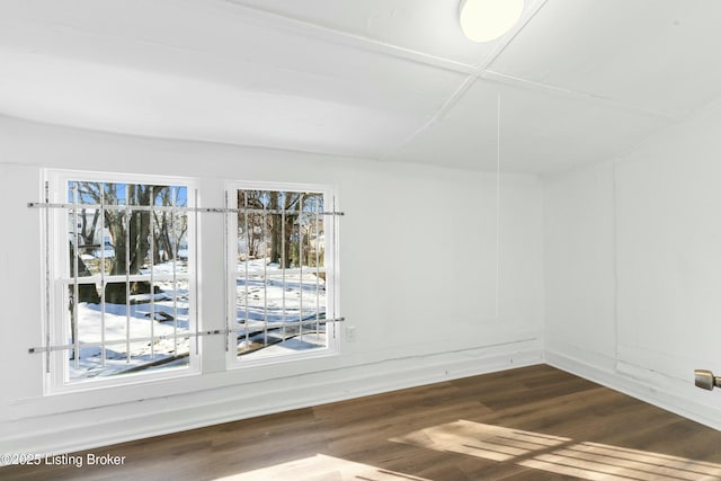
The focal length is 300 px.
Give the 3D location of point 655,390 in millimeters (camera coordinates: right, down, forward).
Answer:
(2425, 1233, 2469)

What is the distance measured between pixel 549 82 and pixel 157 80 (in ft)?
7.06

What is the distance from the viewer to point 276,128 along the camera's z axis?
2.04m

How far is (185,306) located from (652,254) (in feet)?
12.5

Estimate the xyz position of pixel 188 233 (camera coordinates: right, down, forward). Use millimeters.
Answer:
(-1285, -51, 2242)

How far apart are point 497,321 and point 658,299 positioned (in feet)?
4.23

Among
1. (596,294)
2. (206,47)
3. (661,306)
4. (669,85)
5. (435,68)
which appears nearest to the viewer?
(206,47)

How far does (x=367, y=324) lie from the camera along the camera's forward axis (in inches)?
105

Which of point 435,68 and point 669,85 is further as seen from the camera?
point 669,85

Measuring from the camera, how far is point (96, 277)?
2012mm

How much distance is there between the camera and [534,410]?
2.35m

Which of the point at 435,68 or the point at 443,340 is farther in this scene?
the point at 443,340

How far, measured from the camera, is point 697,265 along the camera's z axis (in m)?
2.27

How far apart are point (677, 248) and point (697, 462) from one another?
58.2 inches

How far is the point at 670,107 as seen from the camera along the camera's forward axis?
7.00 feet

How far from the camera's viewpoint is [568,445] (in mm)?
1927

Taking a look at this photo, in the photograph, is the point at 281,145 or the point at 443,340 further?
the point at 443,340

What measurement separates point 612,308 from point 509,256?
98 cm

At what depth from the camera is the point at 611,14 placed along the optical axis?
1354 mm

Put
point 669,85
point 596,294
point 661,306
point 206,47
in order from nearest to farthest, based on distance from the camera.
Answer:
1. point 206,47
2. point 669,85
3. point 661,306
4. point 596,294

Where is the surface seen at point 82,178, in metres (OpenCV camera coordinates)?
(-1.85, -0.41, 2.00)

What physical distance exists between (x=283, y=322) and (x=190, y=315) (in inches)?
26.7

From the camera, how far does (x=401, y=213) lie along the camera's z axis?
282cm
